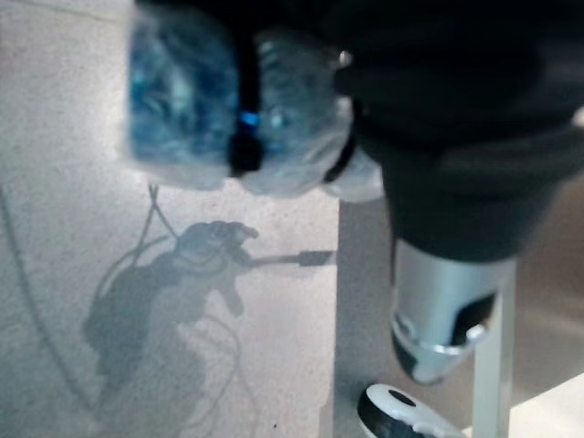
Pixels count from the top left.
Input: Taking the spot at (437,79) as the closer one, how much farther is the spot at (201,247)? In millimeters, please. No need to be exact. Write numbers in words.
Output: Two hundred seventy-six millimetres
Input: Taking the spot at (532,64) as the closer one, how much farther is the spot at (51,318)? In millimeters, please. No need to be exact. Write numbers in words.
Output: Two hundred twenty-three millimetres
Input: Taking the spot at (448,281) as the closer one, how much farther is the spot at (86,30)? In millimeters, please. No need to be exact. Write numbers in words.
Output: One hundred eighty-four millimetres
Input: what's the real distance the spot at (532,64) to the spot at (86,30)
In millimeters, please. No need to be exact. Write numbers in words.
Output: Four hundred forty-eight millimetres
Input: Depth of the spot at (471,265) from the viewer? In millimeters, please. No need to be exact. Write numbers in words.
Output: One hundred forty-seven millimetres
